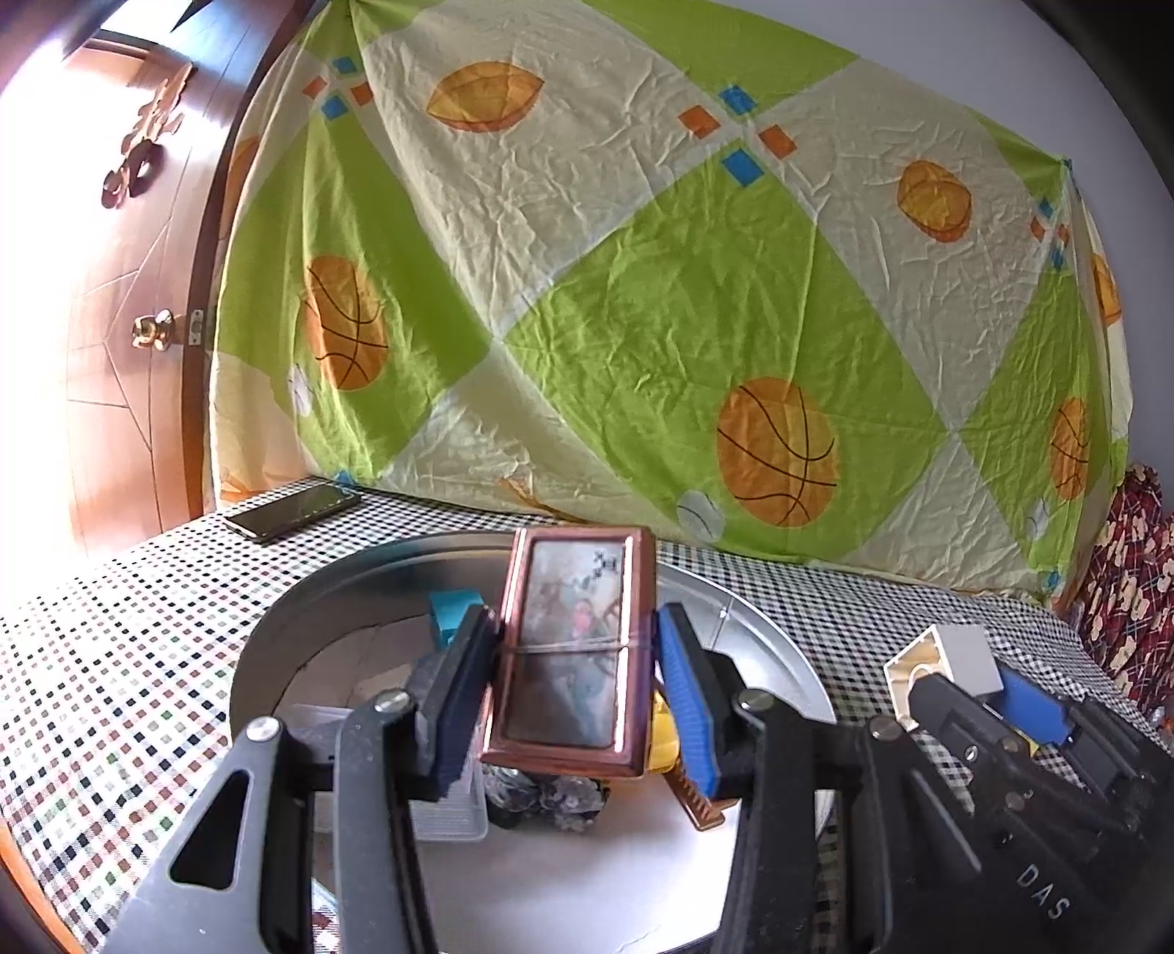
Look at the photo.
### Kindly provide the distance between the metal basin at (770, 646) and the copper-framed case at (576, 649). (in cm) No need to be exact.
Approximately 17cm

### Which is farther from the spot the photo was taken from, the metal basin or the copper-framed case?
The metal basin

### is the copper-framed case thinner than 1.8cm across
No

